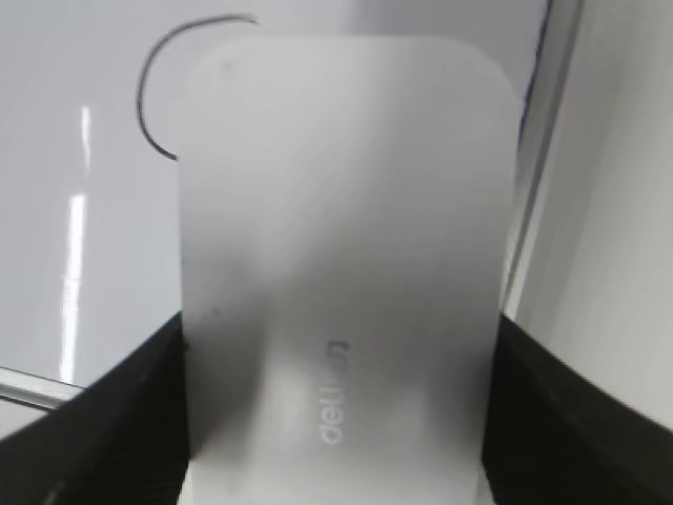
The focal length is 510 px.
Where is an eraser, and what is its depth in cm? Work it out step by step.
Position in the image: (342, 274)
Endpoints: (182, 269), (502, 269)
Apparent size = 502 − 182 = 320 px
Physical size ≈ 5.9 cm
Distance from the camera = focal length × physical size / apparent size = 510 × 5.9 / 320 = 9.4 cm
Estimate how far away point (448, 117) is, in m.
0.089
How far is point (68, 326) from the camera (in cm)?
29.8
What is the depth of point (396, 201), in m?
0.092
